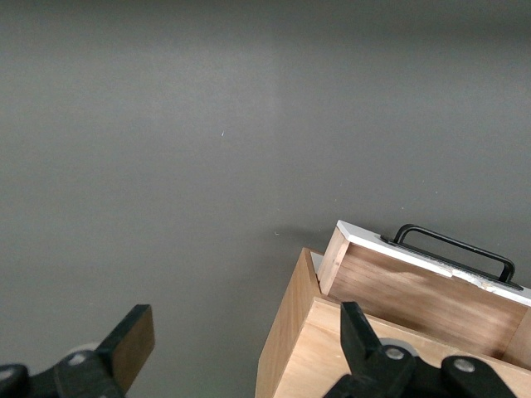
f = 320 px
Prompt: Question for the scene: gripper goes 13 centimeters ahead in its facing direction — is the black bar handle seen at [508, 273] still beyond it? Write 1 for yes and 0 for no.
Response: 1

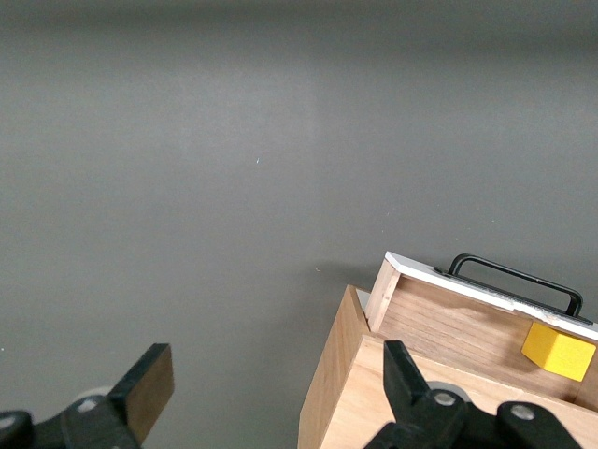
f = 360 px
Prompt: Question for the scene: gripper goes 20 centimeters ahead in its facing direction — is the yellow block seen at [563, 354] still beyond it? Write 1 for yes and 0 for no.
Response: 1

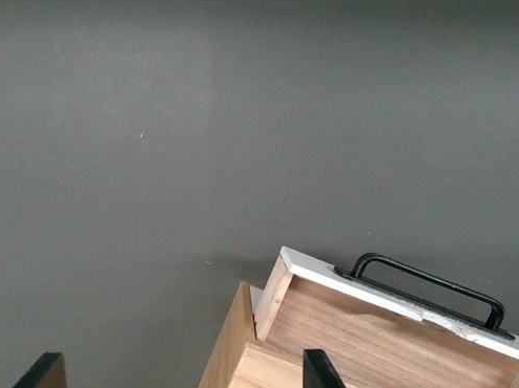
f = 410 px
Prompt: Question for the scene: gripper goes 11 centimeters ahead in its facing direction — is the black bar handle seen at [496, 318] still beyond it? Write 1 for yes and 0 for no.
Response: 1

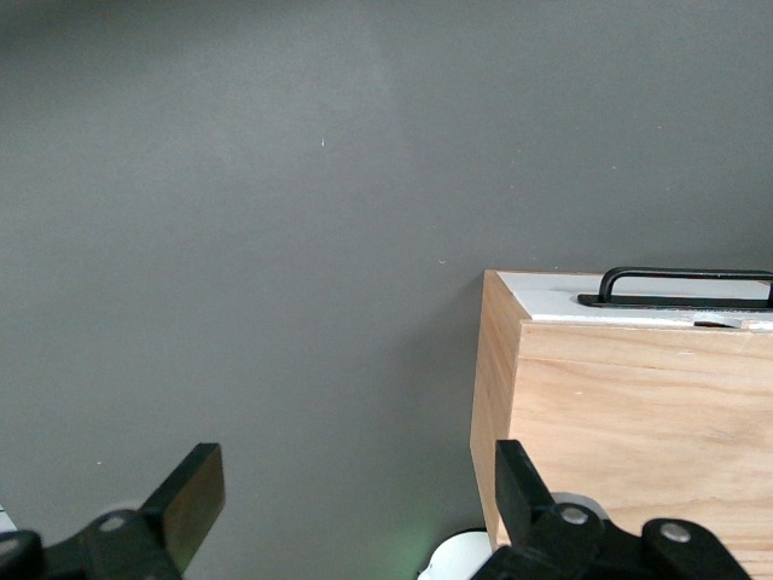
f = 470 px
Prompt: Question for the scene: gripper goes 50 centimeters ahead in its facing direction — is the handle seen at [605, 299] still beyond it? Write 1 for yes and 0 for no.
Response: 0

